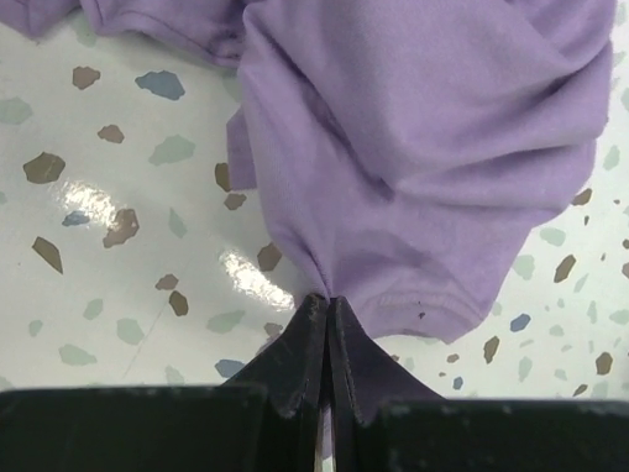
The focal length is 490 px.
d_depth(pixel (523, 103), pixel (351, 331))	0.072 meters
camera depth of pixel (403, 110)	0.170 meters
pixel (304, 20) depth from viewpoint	0.174 meters
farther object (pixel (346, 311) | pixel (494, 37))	pixel (494, 37)
